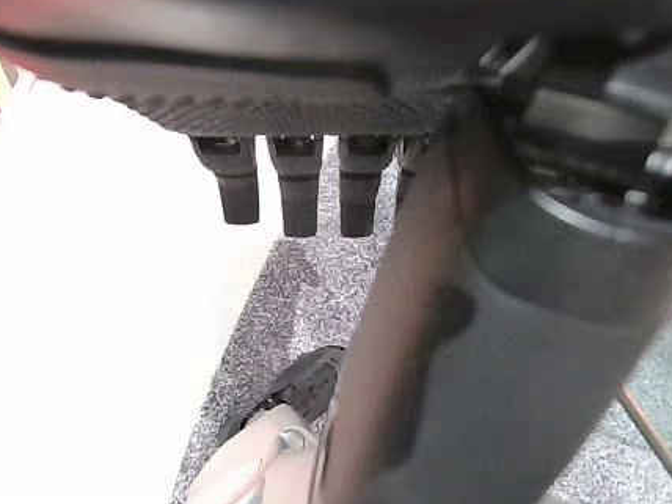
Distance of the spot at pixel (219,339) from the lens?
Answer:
around 23.8in
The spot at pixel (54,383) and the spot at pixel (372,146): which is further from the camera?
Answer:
the spot at pixel (54,383)
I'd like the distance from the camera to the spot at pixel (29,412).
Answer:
around 22.6in
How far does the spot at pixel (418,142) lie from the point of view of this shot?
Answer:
around 4.5in
